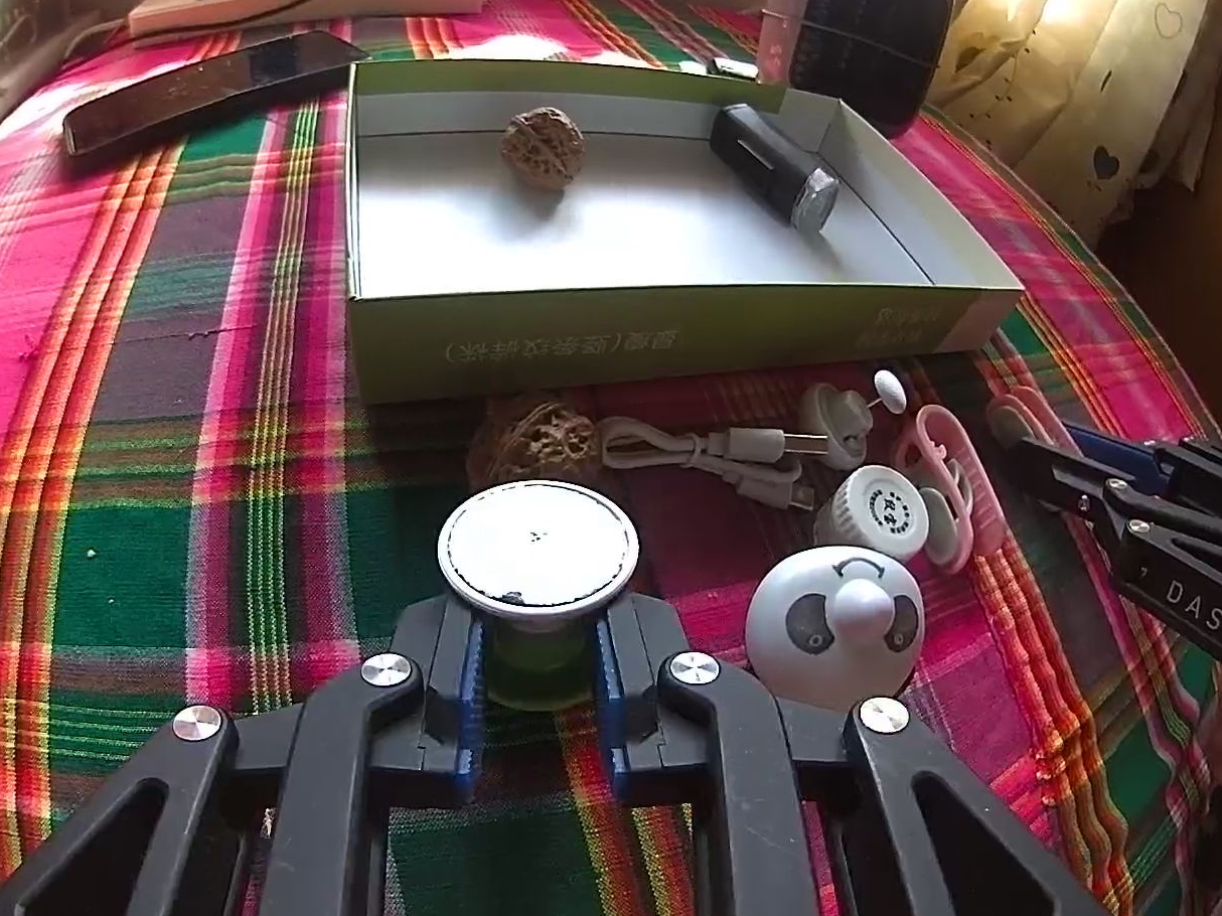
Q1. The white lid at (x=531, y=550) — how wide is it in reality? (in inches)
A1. About 1.3 in.

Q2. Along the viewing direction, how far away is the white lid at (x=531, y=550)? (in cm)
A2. About 10.2 cm.

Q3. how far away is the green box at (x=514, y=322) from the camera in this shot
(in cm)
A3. About 14.0 cm.

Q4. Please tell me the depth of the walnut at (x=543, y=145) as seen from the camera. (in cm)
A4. About 20.9 cm.

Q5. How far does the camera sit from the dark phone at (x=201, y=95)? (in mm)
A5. About 240 mm.

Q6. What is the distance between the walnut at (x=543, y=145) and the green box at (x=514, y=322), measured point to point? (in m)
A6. About 0.100 m.

